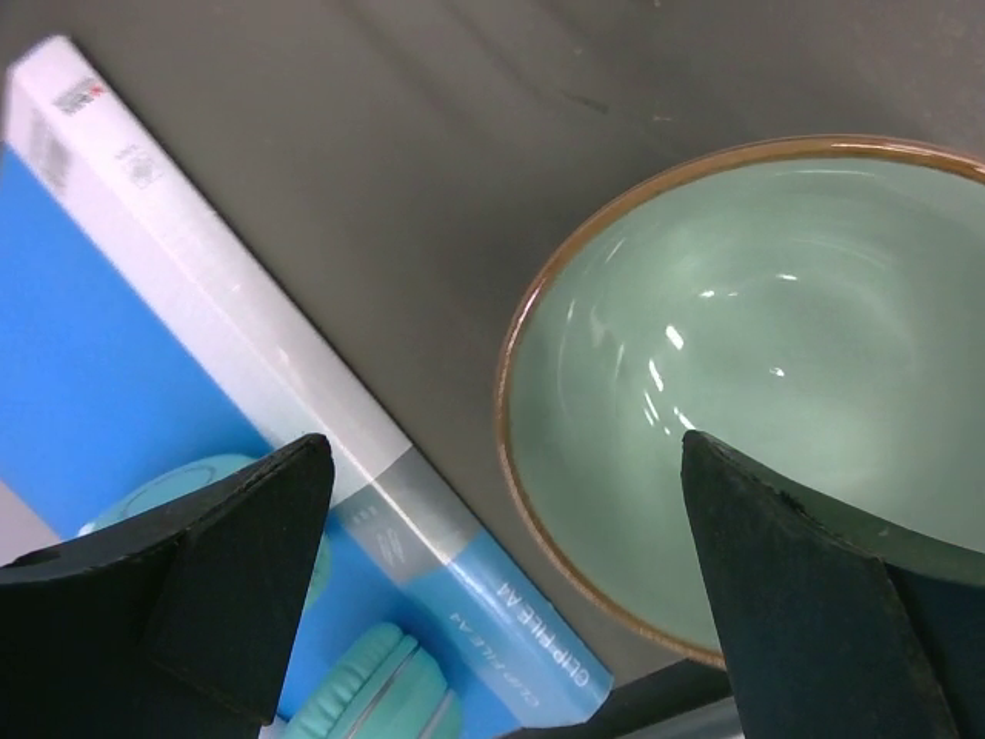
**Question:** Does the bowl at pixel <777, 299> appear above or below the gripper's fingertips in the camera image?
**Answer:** above

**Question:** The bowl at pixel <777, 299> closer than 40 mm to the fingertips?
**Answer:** no

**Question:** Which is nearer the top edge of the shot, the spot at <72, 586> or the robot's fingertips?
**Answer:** the robot's fingertips

